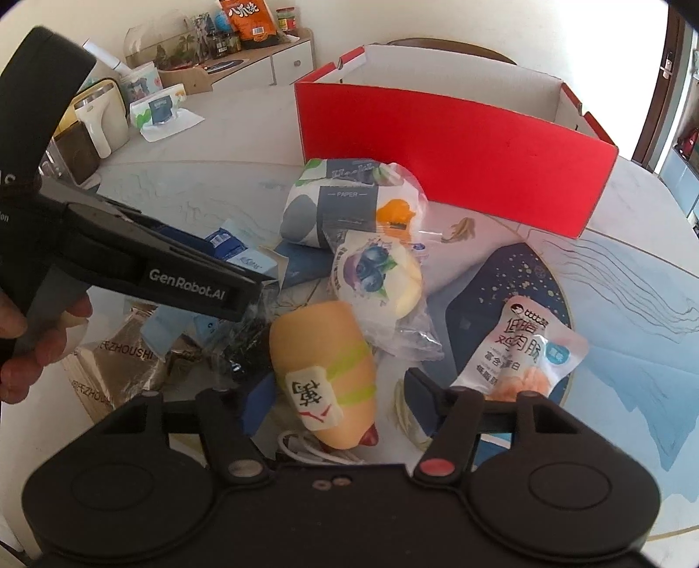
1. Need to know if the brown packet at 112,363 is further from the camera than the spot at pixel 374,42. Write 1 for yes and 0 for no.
0
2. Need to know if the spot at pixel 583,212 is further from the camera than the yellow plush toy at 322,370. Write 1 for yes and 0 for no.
1
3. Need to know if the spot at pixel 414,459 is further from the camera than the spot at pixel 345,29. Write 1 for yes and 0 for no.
0
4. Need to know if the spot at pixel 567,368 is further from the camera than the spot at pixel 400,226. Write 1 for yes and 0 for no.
0
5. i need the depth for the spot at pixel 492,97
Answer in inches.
Looks like 13.6 in.
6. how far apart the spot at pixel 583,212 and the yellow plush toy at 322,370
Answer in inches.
The distance is about 10.6 in.
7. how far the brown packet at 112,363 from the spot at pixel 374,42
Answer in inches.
~48.8 in
